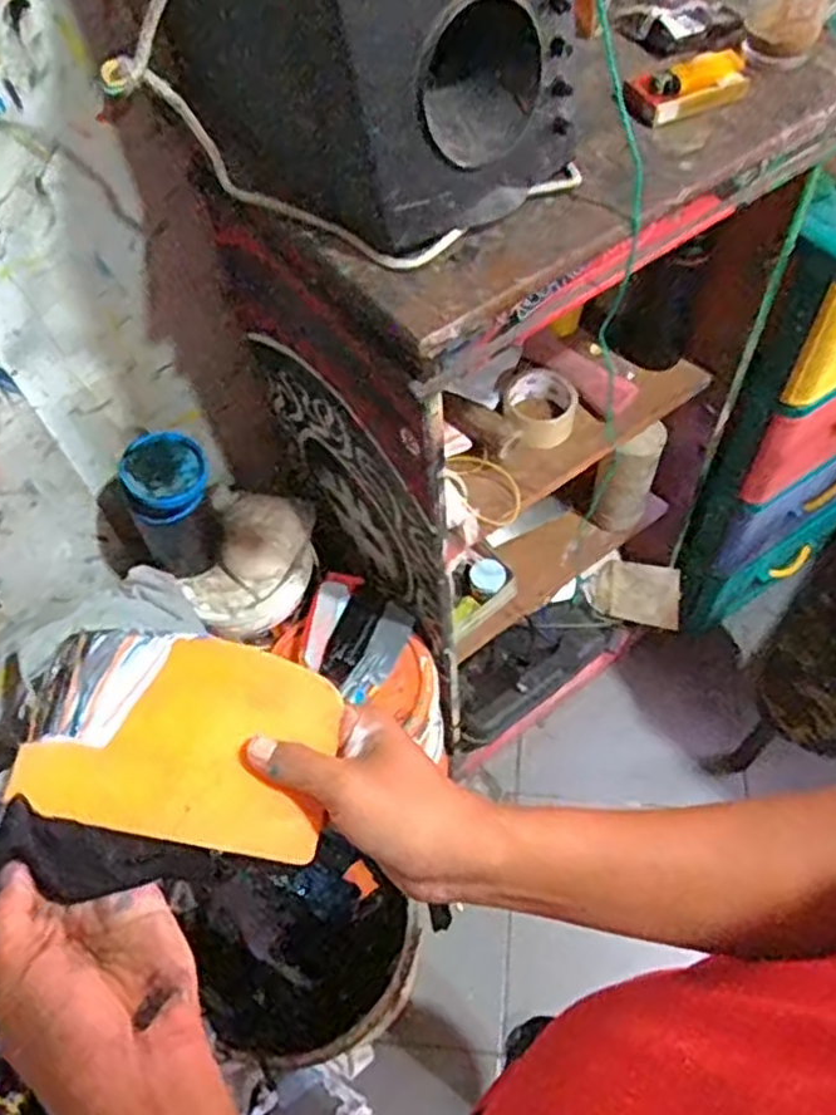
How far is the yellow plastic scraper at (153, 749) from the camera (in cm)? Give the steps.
Endpoints: (13, 764), (324, 824)
Real size ~ 15.5 cm
Size in the image = sqrt((324 - 13)**2 + (824 - 764)**2) = 317 px
Focal length ~ 830 px
Distance = focal length * real size / size in the image = 830 * 15.5 / 317 = 40.6 cm
